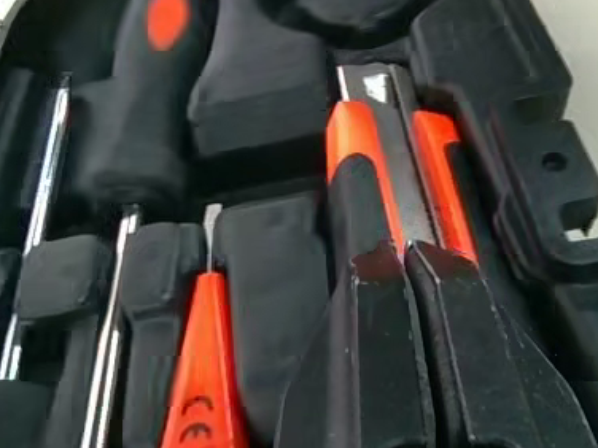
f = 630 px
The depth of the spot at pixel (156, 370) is 118 millimeters.
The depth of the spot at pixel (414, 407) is 59 millimeters.
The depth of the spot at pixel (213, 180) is 155 millimeters.
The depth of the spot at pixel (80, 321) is 131 millimeters.
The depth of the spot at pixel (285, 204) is 130 millimeters.
